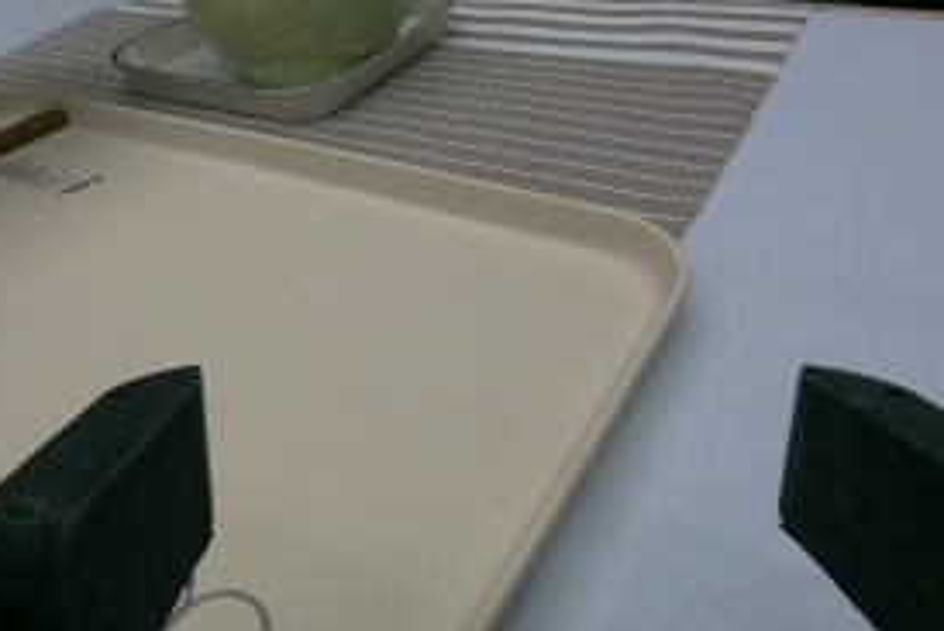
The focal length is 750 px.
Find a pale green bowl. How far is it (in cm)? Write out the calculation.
Location: (294, 18)
Edge pixels: (191, 15), (404, 15)
Span in pixels = 404 - 191 = 213 px
Physical span ≈ 9.7 cm
Distance = focal length · physical span / span in pixels = 750 · 9.7 / 213 = 34.2 cm
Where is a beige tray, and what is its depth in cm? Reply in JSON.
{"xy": [415, 315], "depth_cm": 23.0}
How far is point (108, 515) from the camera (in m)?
0.070
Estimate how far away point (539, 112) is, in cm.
32.7
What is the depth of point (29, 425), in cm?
20.9
